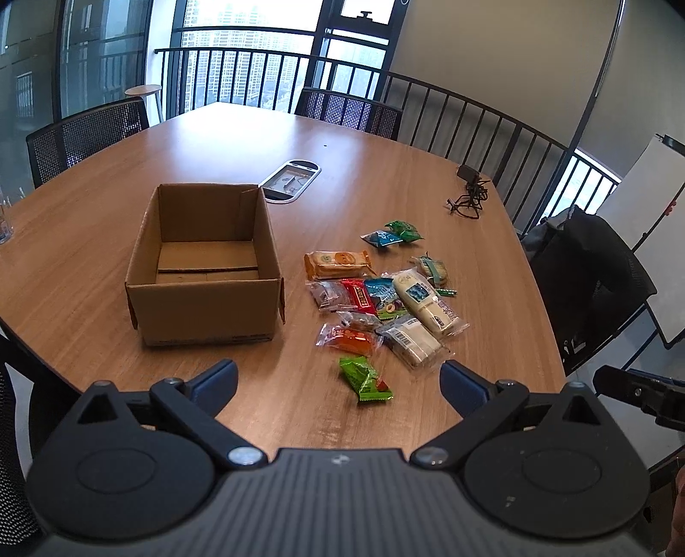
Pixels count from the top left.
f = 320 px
Which is the closer of the two, the point at (341, 366) or the point at (502, 94)?

the point at (341, 366)

Between the point at (502, 94) and the point at (378, 106), how far is it (centimeters)?

approx. 99.0cm

For this image, determine the depth of the point at (378, 106). I need it in centimeters.

approx. 120.4cm

Is the point at (555, 425) more distant from the camera than 3.4cm?

yes

